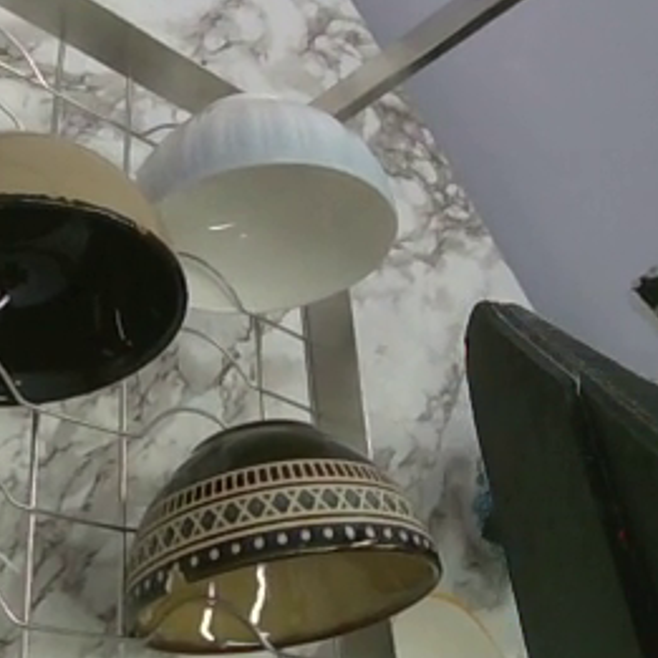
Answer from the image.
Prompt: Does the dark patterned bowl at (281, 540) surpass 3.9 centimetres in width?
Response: yes

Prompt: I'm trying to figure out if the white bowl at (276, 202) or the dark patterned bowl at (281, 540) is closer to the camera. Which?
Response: the dark patterned bowl

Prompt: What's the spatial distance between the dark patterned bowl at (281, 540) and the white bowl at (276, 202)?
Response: 14.4 centimetres

